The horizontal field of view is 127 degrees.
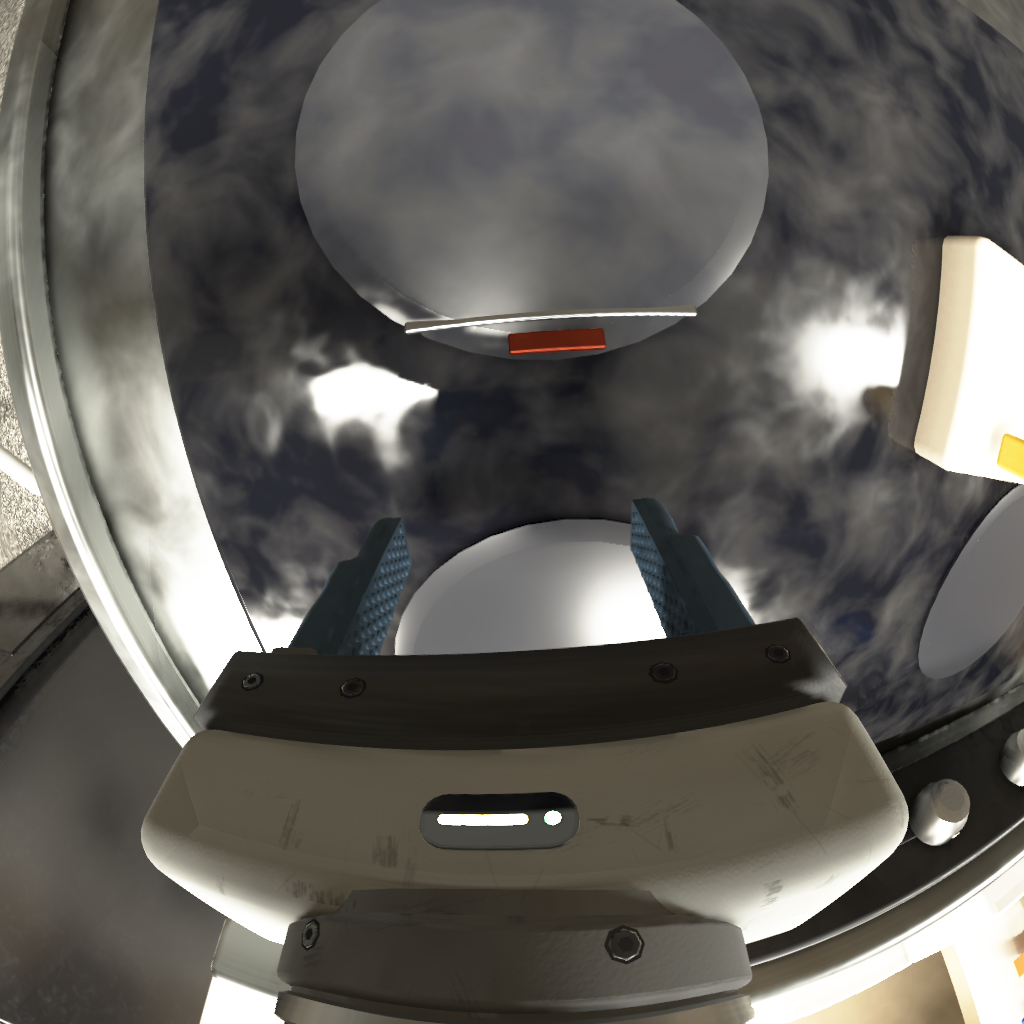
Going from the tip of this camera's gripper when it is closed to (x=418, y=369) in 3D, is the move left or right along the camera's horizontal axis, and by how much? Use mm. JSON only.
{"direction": "left", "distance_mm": 38}

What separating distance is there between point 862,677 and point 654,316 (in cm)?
28.9

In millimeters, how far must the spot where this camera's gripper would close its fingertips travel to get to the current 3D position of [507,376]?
59

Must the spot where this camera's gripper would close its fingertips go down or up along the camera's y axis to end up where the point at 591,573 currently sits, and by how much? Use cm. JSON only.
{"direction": "down", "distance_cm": 2.0}

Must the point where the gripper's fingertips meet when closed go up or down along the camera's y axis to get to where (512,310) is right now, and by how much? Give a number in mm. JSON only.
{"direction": "up", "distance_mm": 80}

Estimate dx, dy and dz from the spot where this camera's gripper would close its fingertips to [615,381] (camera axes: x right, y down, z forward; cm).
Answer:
(3.8, -5.8, 0.6)

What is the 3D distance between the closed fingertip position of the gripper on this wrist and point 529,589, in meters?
0.05

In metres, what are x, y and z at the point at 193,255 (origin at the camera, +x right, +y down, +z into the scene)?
(-0.136, -0.110, 0.144)

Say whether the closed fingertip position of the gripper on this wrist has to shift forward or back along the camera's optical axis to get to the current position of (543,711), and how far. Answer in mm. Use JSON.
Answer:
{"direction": "back", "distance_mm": 100}

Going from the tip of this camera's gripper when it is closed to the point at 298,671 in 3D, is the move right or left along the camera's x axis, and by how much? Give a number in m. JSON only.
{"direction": "left", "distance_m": 0.040}

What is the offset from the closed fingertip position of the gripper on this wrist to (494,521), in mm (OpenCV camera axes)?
(-10, -3, 33)

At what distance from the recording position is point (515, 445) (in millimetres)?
182

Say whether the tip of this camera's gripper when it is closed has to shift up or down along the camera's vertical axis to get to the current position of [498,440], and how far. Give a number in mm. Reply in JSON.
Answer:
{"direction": "up", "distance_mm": 36}

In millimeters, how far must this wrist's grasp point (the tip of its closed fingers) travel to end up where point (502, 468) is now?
34

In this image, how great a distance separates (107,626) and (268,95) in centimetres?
31.5

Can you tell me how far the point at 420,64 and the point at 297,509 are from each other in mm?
195

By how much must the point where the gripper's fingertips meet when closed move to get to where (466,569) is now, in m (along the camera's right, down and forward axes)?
(-0.022, 0.018, 0.039)

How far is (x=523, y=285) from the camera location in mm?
151

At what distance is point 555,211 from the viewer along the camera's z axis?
139 mm

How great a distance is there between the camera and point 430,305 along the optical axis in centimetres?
15.5
